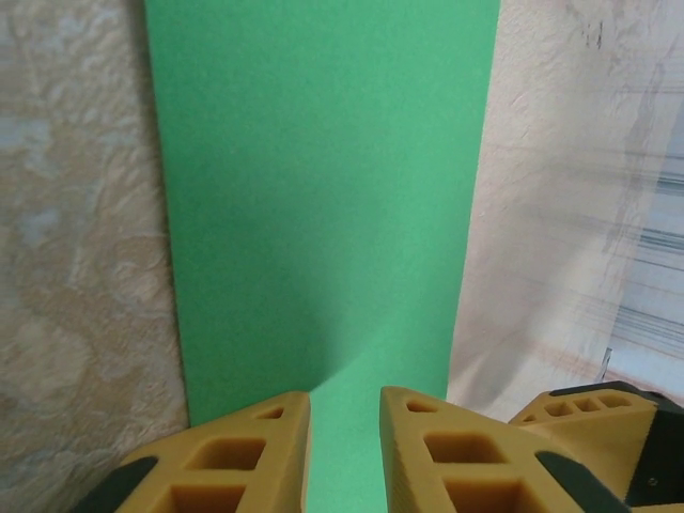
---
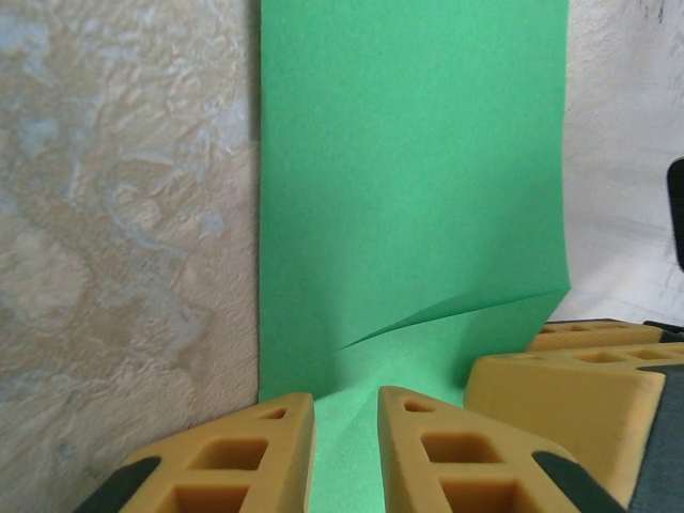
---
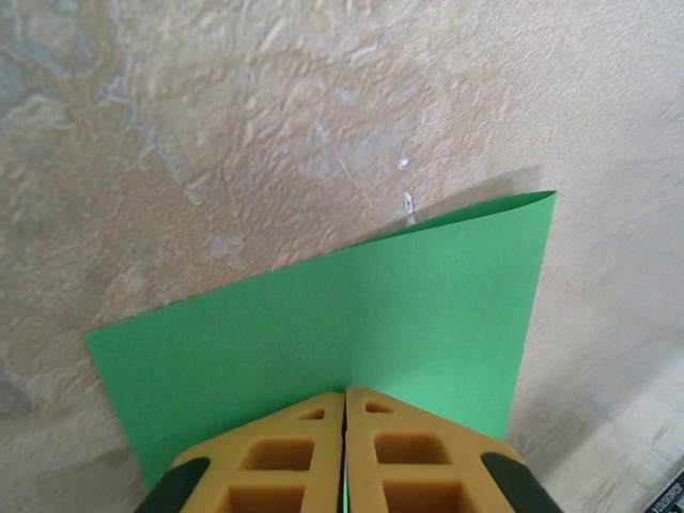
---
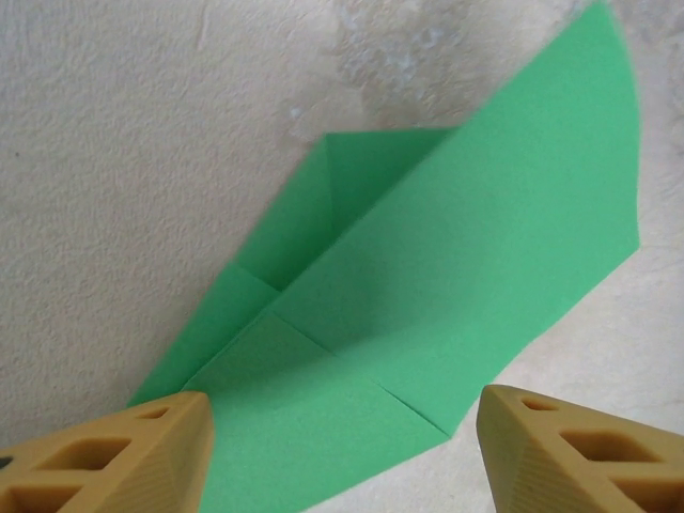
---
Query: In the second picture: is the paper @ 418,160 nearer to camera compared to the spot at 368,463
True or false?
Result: true
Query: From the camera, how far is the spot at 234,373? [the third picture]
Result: 74 millimetres.
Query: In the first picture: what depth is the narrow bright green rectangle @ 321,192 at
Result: Somewhere near 81 millimetres.
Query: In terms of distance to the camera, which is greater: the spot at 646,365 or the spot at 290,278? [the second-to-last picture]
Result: The spot at 646,365 is deeper.
